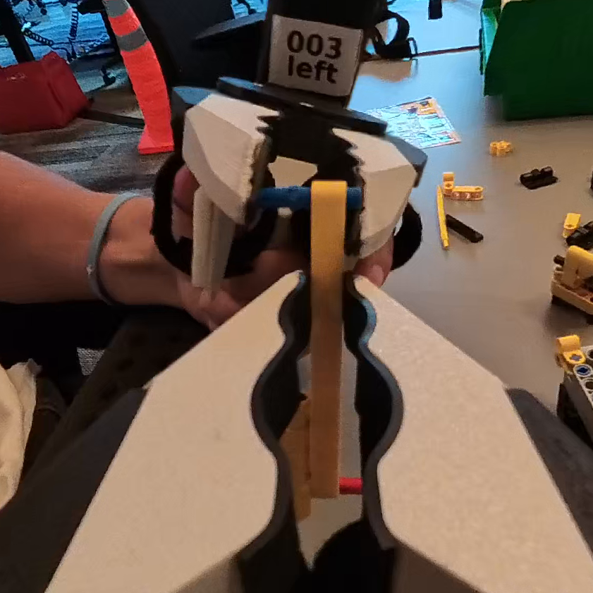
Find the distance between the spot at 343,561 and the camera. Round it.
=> Estimated at 21cm.
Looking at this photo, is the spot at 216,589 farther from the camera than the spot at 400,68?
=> No
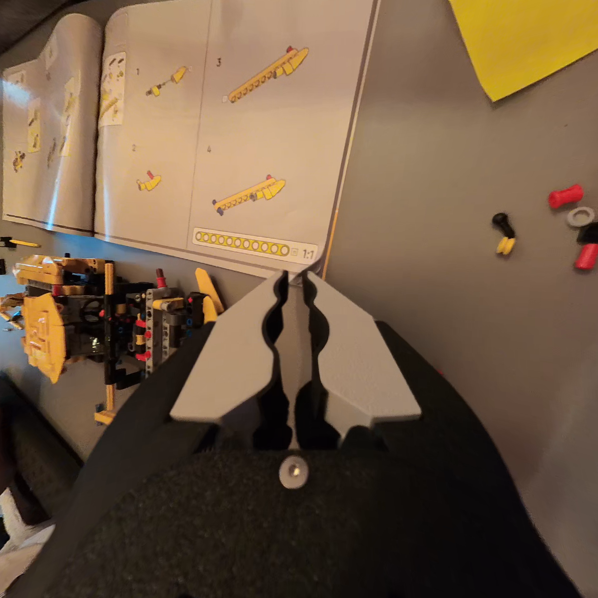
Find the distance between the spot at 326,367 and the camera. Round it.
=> Estimated at 8cm.
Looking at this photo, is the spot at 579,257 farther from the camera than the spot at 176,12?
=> No
